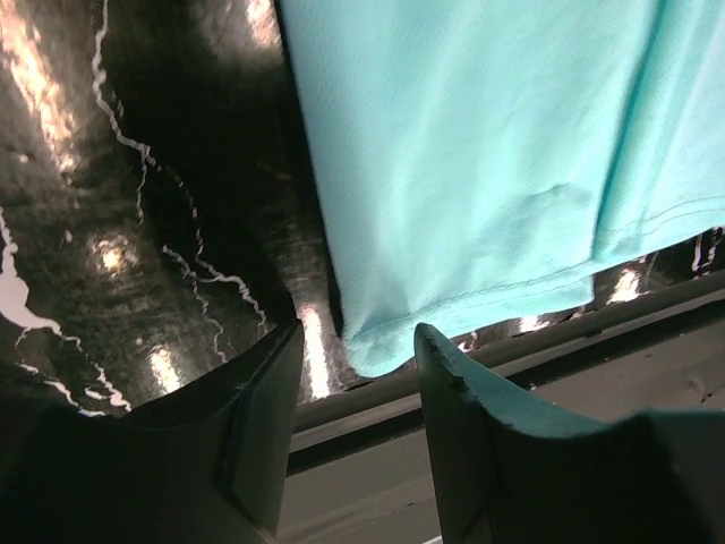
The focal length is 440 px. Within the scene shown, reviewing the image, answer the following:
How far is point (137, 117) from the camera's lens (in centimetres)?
10.3

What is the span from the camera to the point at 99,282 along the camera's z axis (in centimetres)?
12.1

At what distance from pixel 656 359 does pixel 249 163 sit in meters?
0.27

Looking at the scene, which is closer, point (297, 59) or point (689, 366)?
point (297, 59)

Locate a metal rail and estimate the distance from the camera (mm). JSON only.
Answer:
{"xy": [578, 341], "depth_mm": 236}

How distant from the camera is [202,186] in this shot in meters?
0.12

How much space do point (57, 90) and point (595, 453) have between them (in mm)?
118

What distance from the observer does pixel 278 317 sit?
149 mm

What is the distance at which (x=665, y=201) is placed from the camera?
0.17 meters

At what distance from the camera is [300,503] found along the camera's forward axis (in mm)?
211

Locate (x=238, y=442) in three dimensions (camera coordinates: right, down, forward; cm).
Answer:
(-2.2, 2.9, 7.6)

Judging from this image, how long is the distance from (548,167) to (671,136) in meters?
0.05

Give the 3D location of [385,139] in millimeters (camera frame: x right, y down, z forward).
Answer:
(6, -38, 123)

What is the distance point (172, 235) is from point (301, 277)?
0.136 feet

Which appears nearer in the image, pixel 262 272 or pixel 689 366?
pixel 262 272

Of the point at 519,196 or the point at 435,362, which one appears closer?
the point at 435,362

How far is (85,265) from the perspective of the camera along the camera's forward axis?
0.12 m

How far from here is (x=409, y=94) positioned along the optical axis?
4.71 inches
